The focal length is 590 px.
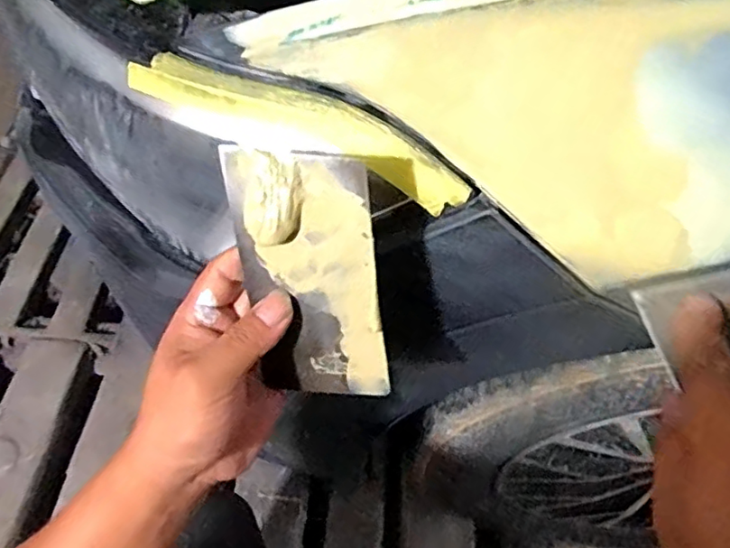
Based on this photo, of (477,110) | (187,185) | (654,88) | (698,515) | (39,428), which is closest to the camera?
(698,515)

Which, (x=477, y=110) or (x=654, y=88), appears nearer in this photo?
(x=654, y=88)

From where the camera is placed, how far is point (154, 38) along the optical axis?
1.244ft

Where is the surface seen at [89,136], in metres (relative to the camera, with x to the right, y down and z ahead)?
(-0.209, -0.104, 0.447)

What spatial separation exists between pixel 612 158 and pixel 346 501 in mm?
775

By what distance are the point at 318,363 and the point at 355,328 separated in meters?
0.032

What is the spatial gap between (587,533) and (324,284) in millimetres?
705

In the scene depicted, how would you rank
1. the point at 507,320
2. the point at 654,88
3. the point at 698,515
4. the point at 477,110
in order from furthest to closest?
the point at 507,320 → the point at 477,110 → the point at 654,88 → the point at 698,515

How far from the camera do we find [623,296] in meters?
0.299

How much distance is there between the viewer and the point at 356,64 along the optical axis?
30.0 centimetres

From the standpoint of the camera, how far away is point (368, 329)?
308 millimetres

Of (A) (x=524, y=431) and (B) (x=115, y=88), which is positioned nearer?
(B) (x=115, y=88)

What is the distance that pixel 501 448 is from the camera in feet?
1.786

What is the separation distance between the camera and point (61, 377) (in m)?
1.065

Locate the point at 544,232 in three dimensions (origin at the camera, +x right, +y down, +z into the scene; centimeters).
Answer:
(9.2, -2.1, 30.2)

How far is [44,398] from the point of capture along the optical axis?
3.397ft

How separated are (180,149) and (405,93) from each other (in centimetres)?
14.8

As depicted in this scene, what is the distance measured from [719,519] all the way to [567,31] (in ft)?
0.686

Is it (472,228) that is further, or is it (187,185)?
(187,185)

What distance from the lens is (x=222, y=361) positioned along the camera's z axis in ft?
0.982

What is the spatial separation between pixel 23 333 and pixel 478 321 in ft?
3.456

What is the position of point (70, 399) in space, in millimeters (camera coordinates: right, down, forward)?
(-528, 225, 1057)

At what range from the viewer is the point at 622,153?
10.81 inches
